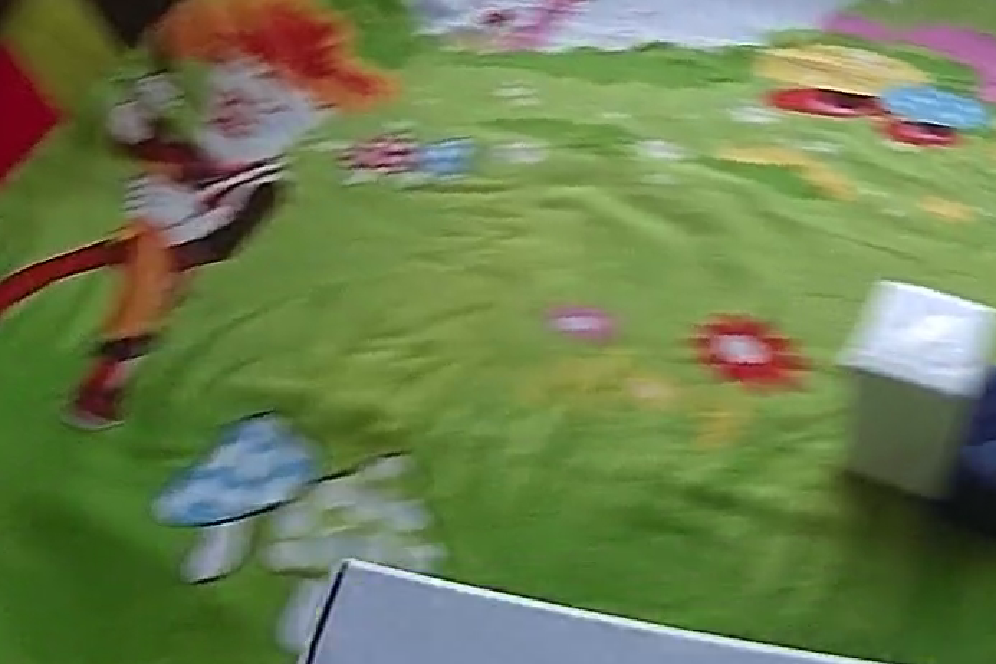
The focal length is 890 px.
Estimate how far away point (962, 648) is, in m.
0.221
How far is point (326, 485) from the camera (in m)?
0.268
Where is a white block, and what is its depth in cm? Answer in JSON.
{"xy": [916, 362], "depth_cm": 22.6}
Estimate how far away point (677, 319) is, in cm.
30.4
